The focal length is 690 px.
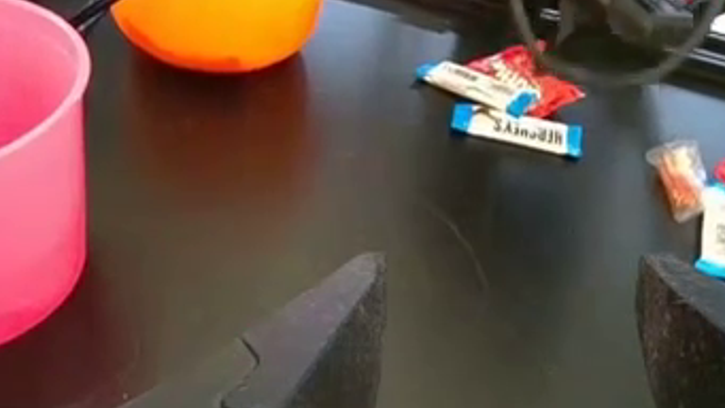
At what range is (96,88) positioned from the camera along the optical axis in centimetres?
48.6

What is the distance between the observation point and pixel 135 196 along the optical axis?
1.359 ft

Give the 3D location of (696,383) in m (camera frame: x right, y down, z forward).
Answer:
(0.041, 0.022, 0.082)

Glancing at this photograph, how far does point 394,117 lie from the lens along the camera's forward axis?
0.496 metres

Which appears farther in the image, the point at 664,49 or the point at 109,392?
the point at 664,49

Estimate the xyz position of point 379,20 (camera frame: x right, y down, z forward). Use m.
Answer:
(0.015, -0.160, 0.595)

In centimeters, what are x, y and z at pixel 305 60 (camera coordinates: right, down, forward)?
(-4.4, -11.2, 53.8)

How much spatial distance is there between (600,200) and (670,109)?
15.1 centimetres

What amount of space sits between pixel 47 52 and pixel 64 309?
125mm

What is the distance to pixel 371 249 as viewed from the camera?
0.402 meters

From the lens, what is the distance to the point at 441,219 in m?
0.425

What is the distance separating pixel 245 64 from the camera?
1.620 ft

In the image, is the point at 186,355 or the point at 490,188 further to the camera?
the point at 490,188

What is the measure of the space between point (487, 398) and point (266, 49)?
0.288 m

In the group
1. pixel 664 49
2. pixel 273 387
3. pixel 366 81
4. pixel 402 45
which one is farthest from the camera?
pixel 402 45

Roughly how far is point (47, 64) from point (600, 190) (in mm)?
341

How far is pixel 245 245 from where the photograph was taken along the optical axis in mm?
394

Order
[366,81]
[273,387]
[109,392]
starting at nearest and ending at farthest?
[273,387] < [109,392] < [366,81]

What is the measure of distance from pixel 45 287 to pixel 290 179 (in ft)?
0.507

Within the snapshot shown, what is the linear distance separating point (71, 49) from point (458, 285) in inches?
8.98

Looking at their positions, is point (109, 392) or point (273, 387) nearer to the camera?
point (273, 387)

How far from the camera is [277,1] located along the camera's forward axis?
463mm

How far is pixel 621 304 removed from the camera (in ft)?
1.271
